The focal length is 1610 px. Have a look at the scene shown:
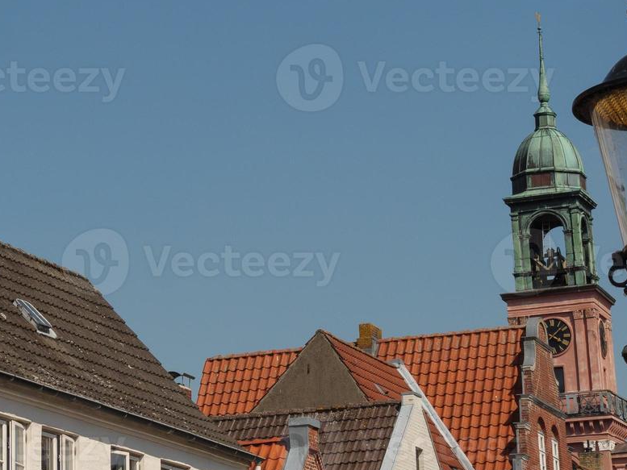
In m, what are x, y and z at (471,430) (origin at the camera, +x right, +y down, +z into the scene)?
(4.07, 5.05, 41.33)

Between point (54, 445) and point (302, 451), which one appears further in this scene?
point (302, 451)

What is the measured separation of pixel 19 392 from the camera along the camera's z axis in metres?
20.8

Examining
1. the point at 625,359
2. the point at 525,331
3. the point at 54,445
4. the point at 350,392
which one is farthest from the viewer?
the point at 525,331

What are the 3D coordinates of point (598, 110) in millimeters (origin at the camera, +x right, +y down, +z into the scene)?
(1575, -686, 8940)

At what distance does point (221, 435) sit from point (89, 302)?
3316mm

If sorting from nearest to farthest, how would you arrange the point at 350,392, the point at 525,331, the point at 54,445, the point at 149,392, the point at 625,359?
the point at 625,359 < the point at 54,445 < the point at 149,392 < the point at 350,392 < the point at 525,331

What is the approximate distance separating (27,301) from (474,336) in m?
21.3

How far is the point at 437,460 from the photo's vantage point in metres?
33.8

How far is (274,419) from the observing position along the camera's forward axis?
104 feet

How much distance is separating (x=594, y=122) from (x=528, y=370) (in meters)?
32.9

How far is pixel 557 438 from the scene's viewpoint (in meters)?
43.3

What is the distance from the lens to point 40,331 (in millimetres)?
24056

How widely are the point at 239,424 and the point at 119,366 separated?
6.64 metres

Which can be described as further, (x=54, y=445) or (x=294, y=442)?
(x=294, y=442)

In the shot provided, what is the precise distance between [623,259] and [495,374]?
33.9m

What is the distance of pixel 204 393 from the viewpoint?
41116 millimetres

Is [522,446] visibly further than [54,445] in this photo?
Yes

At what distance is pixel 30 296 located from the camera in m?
25.1

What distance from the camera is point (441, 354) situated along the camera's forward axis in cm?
4404

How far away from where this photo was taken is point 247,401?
40.0 metres

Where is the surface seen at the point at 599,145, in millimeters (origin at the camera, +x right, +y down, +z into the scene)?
(1608, -503, 9090)

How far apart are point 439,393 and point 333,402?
6768 millimetres
